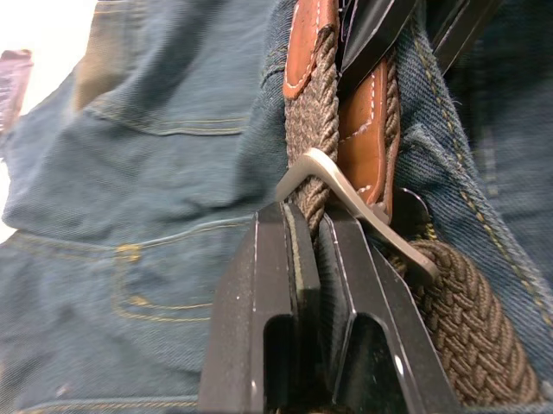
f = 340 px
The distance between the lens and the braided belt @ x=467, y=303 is 7.5 centimeters.
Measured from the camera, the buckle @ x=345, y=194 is 7.8 centimeters away.
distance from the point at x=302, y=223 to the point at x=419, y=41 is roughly 5.5 centimeters
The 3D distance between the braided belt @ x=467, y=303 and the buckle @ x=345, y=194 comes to 3.6 centimeters.
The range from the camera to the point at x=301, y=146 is 9.7 centimeters.
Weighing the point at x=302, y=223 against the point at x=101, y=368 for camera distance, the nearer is the point at x=302, y=223.
